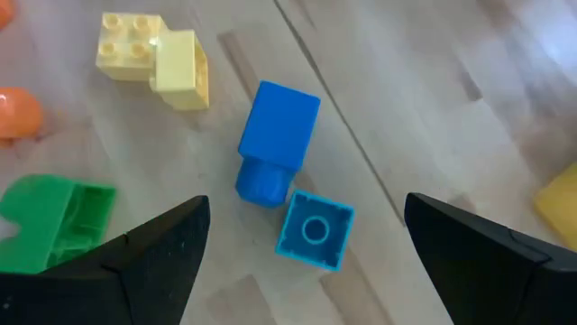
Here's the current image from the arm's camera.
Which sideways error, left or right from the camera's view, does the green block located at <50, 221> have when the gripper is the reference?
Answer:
left
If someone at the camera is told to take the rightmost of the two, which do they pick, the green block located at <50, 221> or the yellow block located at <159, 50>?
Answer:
the yellow block
